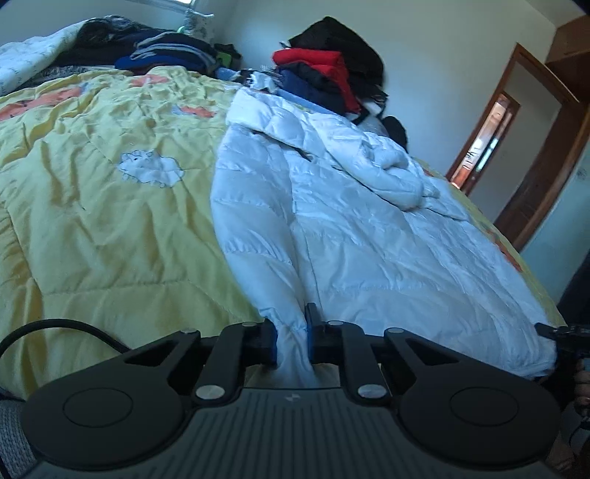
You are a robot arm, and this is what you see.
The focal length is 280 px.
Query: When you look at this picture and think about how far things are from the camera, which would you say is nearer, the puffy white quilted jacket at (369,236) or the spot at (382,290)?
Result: The spot at (382,290)
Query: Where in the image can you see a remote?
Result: I'd need a view that shows the remote, and this one doesn't.
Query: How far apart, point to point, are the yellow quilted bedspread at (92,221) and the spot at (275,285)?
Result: 13.1 centimetres
